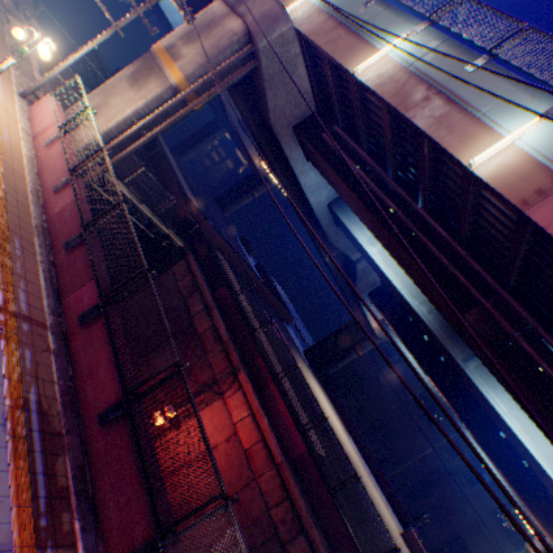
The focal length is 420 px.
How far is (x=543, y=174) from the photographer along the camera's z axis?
8.84 meters

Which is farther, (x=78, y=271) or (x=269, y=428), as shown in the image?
(x=269, y=428)

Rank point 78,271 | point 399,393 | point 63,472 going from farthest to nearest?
point 399,393 > point 78,271 > point 63,472

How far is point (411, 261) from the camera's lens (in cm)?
1305

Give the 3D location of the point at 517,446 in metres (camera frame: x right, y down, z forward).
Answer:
(8.93, 6.31, 15.35)

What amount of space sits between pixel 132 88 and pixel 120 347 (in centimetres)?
1137

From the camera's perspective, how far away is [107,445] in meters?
7.17

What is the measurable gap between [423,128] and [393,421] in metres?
41.7

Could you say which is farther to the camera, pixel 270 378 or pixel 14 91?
pixel 270 378

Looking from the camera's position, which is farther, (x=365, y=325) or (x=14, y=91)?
(x=365, y=325)

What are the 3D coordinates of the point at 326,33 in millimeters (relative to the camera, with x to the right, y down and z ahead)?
(1686, -8103, 13916)

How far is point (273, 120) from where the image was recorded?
55.5ft

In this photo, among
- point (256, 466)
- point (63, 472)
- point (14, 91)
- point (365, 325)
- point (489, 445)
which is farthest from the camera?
point (365, 325)

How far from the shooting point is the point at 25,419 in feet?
21.4

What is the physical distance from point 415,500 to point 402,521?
42.3ft

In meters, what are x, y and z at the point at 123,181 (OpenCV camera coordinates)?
(-7.00, -4.33, 19.21)

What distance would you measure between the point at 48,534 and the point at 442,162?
11.3 m

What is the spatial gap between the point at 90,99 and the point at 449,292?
14.9 m

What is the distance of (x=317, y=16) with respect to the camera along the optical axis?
47.8 ft

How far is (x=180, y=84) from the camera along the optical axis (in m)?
14.9

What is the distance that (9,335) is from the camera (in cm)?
731

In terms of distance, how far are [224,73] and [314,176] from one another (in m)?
6.69

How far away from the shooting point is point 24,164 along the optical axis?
11739 millimetres
